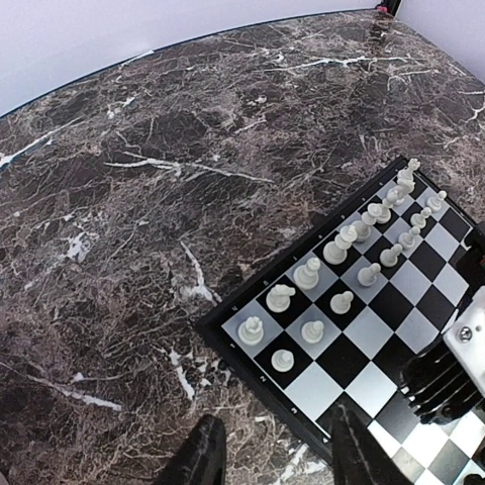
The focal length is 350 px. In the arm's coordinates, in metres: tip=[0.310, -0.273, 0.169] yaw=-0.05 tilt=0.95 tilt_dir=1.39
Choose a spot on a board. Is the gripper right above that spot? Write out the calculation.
Board: pixel (397, 315)
Spot straight below the gripper: (240, 425)
Gap right in the picture: about 0.124 m
Gap up in the picture: about 0.082 m
Picture right, in the arm's axes = (cos(yaw), sin(yaw)) = (cos(-0.05), sin(-0.05)) = (0.999, -0.050)
Picture up, in the arm's axes = (-sin(yaw), cos(yaw)) = (0.050, 0.999)
Move = gap right * picture right + gap up * picture up = 0.124 * (0.999, -0.050) + 0.082 * (0.050, 0.999) = (0.128, 0.076) m
Target = tip + move = (0.310, -0.273) + (0.128, 0.076) = (0.438, -0.197) m
Length of the move = sqrt(0.128^2 + 0.076^2) = 0.149 m
Lined up (within 0.02 m)? 0.149 >= 0.02, so no
